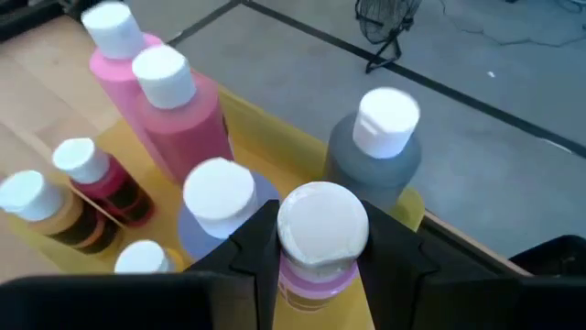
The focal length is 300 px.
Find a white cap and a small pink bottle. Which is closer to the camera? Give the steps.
White cap: pixel (387, 118), depth ≈ 13.4 cm
Small pink bottle: pixel (179, 115), depth ≈ 16.4 cm
Comparison: 13.4 < 16.4
Closer to the camera: white cap
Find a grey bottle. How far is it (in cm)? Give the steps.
Position in the image: (373, 159)
Endpoints: (338, 123), (418, 163)
Apparent size = √((418 - 338)² + (163 - 123)²) = 89 px
Actual size ≈ 4.6 cm
Distance from the camera = focal length · actual size / apparent size = 300 · 4.6 / 89 = 15.5 cm
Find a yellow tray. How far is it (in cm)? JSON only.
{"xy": [277, 150], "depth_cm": 29.2}
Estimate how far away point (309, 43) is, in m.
1.75
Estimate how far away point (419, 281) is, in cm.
6.0
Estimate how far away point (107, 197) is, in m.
0.22
